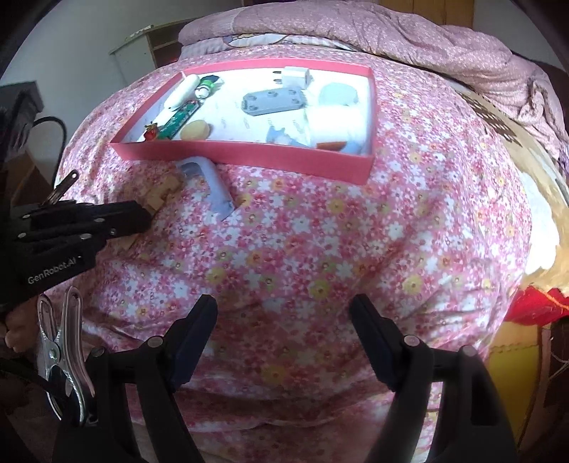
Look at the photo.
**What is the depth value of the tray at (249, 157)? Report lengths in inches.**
It's about 6.2 inches away.

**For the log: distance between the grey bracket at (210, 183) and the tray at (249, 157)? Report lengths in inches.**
About 1.4 inches apart.

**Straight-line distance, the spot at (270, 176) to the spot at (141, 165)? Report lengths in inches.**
They're about 6.0 inches apart.

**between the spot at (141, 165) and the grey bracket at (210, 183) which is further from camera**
The spot at (141, 165).

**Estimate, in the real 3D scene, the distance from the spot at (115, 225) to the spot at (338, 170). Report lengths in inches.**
Around 6.5 inches, point to point.

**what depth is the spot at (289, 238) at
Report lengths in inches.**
5.8 inches from the camera.

